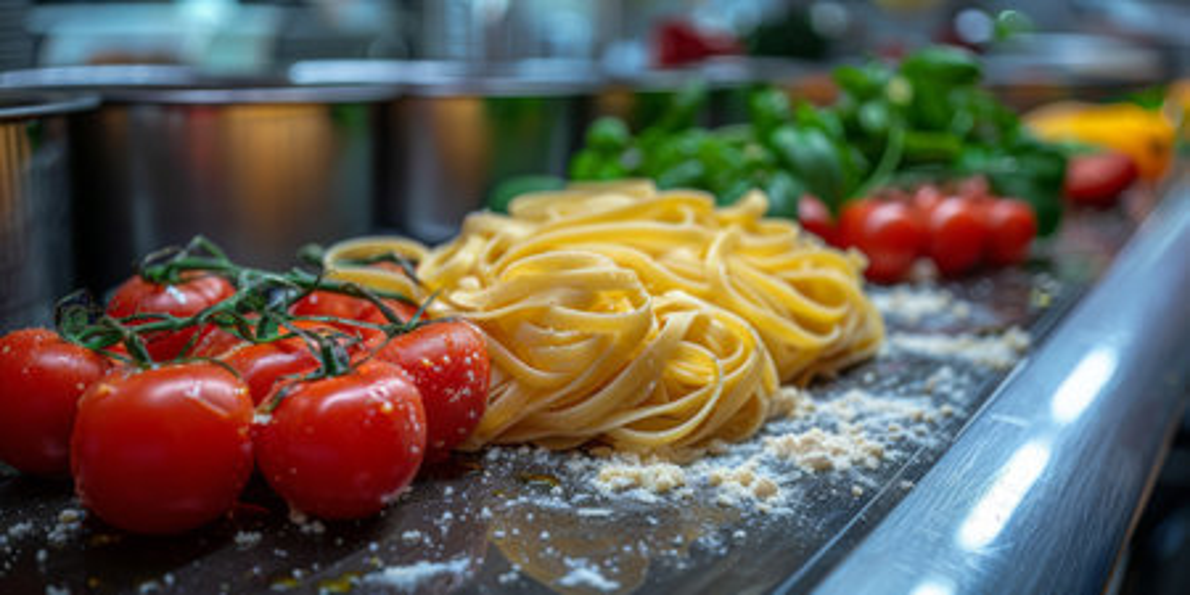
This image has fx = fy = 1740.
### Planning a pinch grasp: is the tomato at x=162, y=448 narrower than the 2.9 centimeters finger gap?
No.

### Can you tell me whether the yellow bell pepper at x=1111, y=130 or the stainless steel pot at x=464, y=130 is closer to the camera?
The stainless steel pot.

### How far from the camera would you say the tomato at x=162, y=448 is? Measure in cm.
54.3 centimeters.

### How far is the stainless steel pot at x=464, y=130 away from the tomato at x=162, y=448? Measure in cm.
37.0 centimeters.

